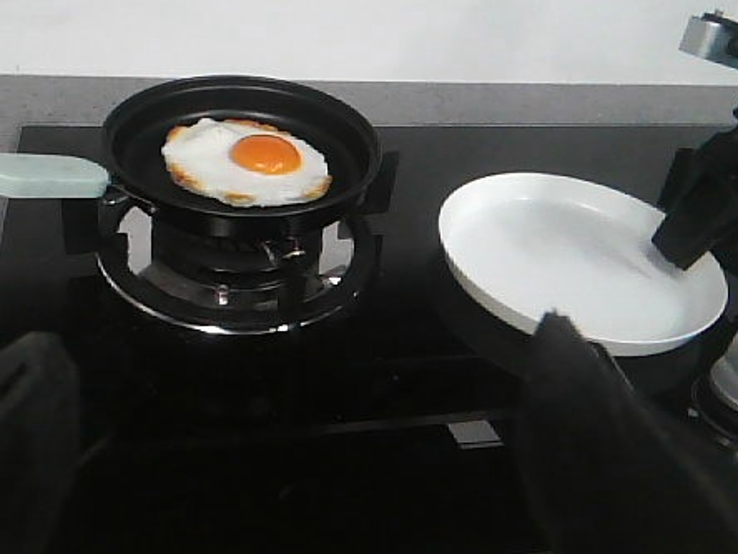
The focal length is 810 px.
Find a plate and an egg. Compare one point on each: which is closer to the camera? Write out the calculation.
Plate: pixel (536, 243), depth ≈ 56.9 cm
Egg: pixel (236, 160), depth ≈ 48.2 cm
Depths: 48.2 < 56.9
Closer to the camera: egg
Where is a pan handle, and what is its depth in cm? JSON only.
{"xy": [4, 175], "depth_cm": 36.7}
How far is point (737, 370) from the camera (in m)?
0.447
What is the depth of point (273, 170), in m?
0.478
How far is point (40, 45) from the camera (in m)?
0.700
